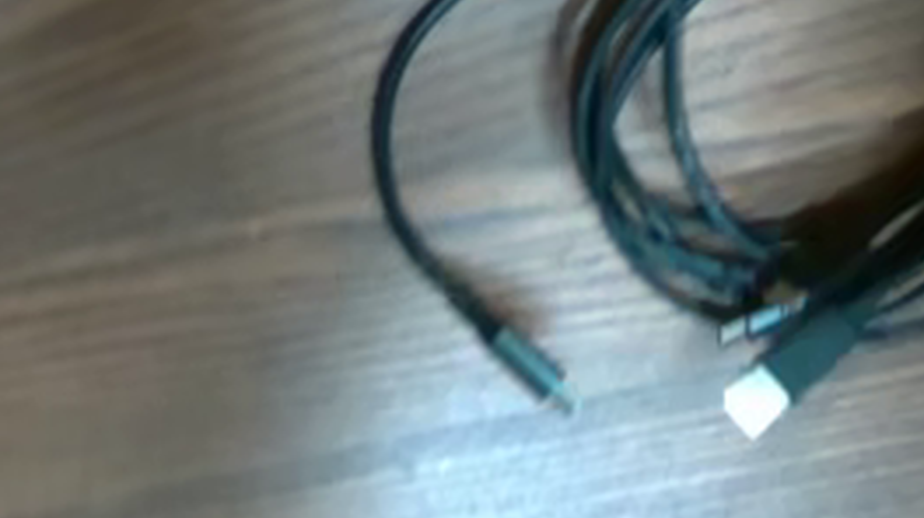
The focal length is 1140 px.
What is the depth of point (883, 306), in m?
0.319
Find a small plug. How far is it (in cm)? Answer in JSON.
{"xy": [813, 348], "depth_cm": 31.7}
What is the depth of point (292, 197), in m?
0.302
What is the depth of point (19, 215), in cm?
29.8
